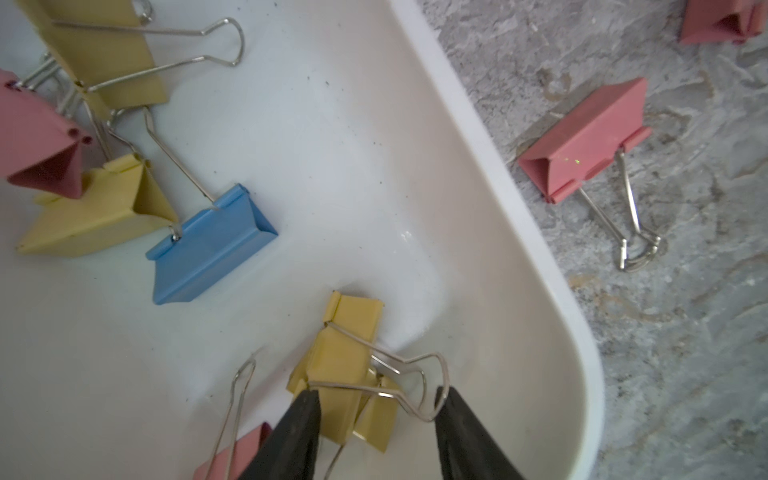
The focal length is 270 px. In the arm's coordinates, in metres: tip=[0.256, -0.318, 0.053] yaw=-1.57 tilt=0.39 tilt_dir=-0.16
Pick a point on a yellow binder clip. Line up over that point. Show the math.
Yellow binder clip: at (353, 332)
Where the gripper would land: (373, 353)
Gap right in the image ≈ -0.009 m
Gap up in the image ≈ 0.017 m
Image right, in the arm's axes = (cos(yaw), sin(yaw)) = (cos(-1.57), sin(-1.57)) = (0.001, -1.000)
Image up, in the arm's axes = (-sin(yaw), cos(yaw)) = (1.000, 0.001)
Move = gap right * image right + gap up * image up = -0.009 * (0.001, -1.000) + 0.017 * (1.000, 0.001) = (0.017, 0.009) m
New position = tip + move = (0.256, -0.318) + (0.017, 0.009) = (0.273, -0.309) m
Distance to move = sqrt(0.017^2 + 0.009^2) = 0.019 m
Lined up already (within 0.02 m)? 0.019 < 0.02, so yes
